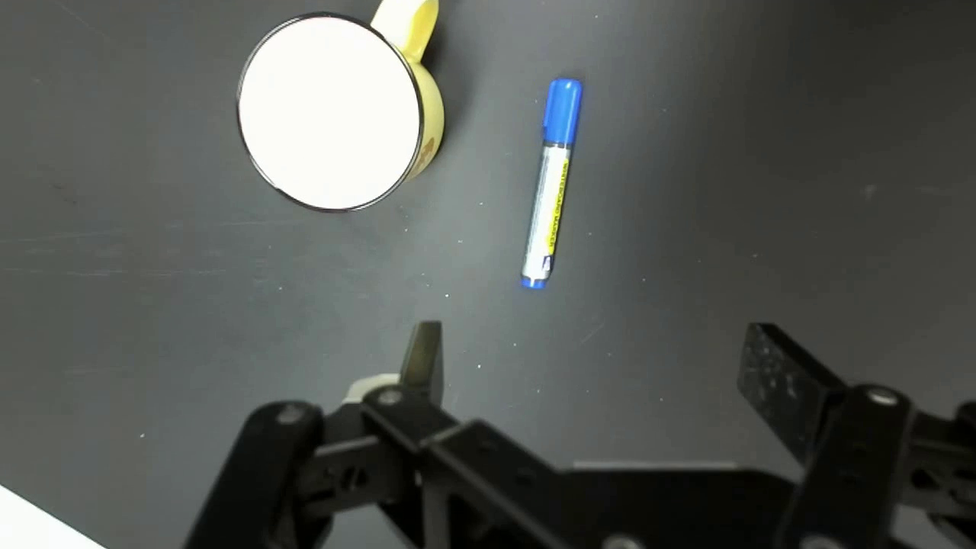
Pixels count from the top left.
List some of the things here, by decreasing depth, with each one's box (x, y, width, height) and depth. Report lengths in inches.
blue whiteboard marker: [522, 79, 60, 210], 13.2 in
yellow enamel mug: [237, 0, 207, 211], 11.0 in

